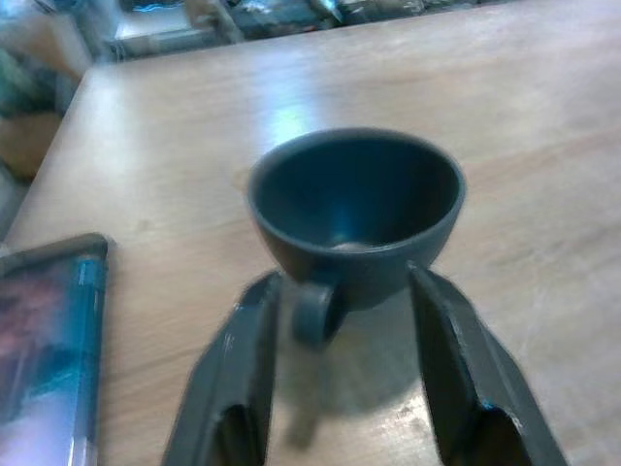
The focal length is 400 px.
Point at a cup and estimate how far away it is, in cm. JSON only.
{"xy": [352, 203], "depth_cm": 20.6}
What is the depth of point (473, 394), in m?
0.066
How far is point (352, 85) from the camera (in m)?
0.434
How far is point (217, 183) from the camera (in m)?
0.304
